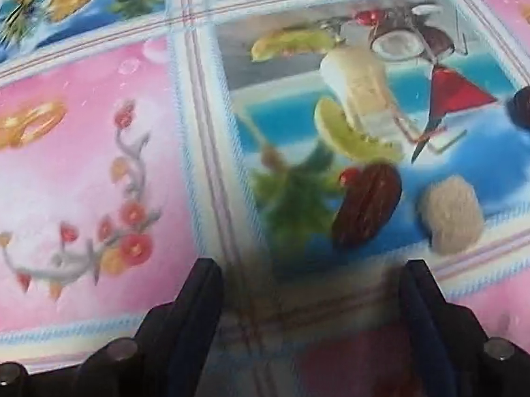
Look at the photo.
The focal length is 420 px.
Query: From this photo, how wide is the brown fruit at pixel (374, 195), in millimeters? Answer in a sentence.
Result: For the brown fruit at pixel (374, 195), the width is 16 mm.
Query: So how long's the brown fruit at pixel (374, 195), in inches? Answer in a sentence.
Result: The estimated length of the brown fruit at pixel (374, 195) is 1 in.
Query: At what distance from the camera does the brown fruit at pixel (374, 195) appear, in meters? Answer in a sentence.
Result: The brown fruit at pixel (374, 195) is at a depth of 0.13 m.
